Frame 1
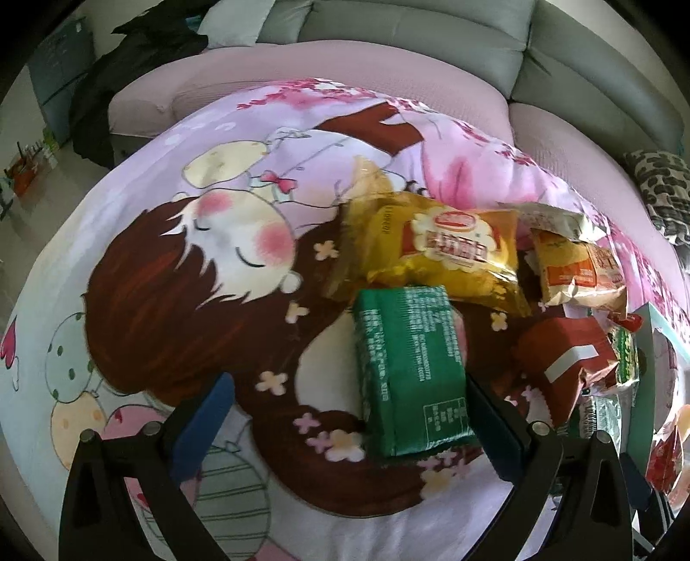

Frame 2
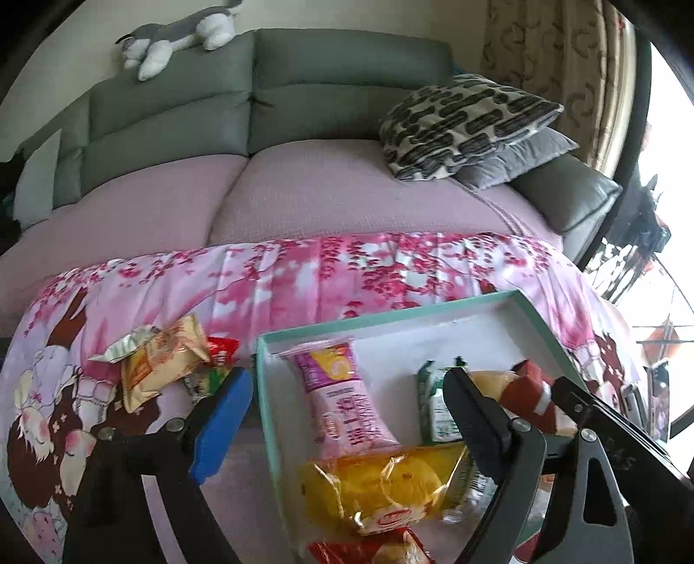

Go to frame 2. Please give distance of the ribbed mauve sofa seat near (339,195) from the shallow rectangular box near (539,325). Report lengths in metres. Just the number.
0.364

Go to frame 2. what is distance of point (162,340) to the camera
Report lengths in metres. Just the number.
0.194

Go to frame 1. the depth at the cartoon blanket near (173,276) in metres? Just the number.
0.125

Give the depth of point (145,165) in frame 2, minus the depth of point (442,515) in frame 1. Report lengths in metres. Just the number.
0.536

